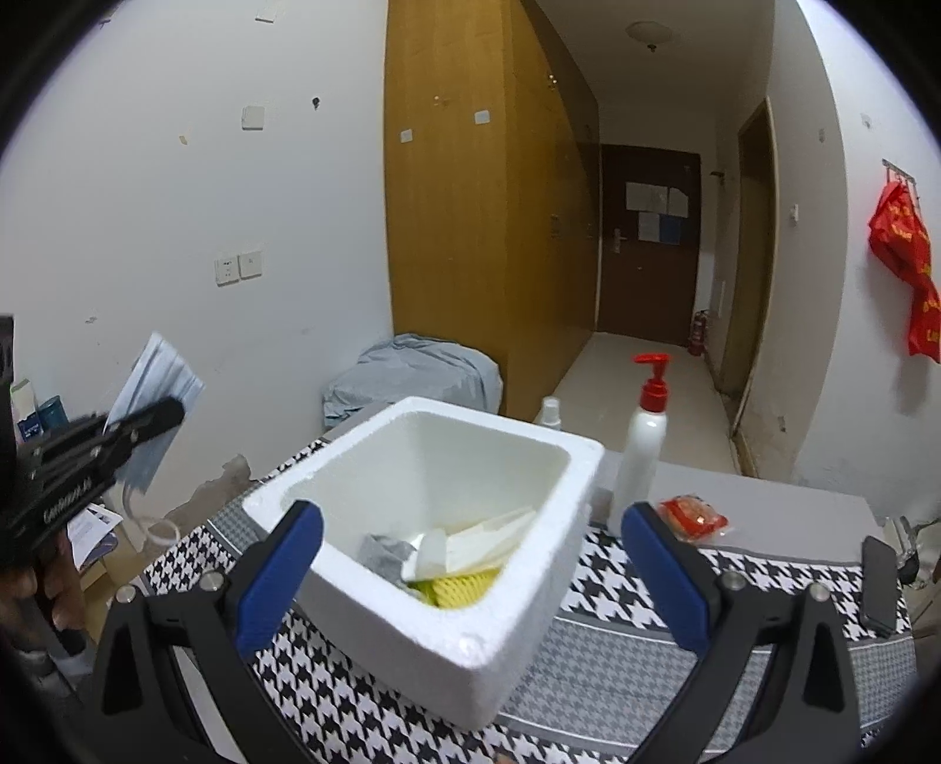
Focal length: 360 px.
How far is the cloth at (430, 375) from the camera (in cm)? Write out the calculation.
True span: about 68.3 cm
Opposite edges: (330, 384), (498, 369)
Apparent span = sqrt((498 - 330)^2 + (384 - 369)^2) = 169 px
Depth = focal length * true span / apparent span = 360 * 68.3 / 169 = 145.5 cm
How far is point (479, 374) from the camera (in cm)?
142.4
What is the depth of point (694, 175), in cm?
252.6
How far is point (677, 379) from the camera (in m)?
2.579
